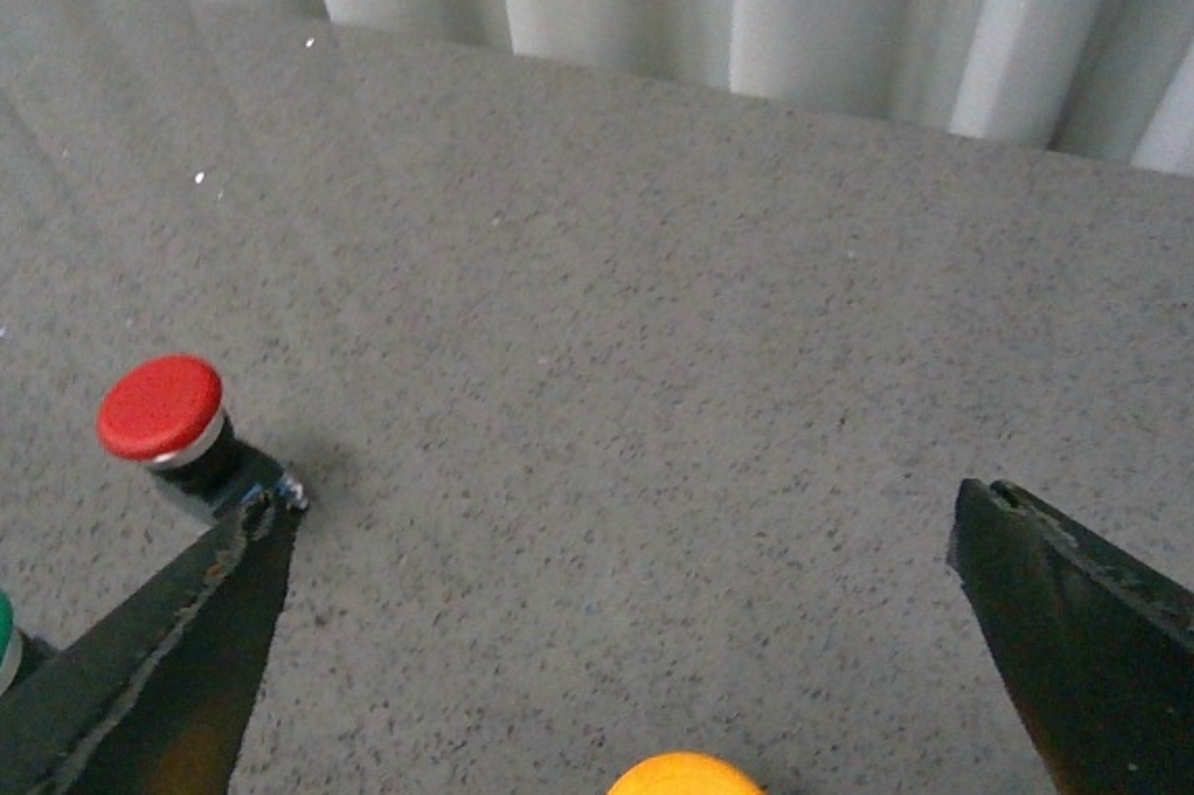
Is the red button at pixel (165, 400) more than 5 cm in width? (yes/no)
No.
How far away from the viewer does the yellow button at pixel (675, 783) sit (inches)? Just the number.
6.5
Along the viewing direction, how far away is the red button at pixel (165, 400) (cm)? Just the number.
24.6
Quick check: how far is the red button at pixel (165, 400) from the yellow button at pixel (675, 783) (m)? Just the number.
0.175
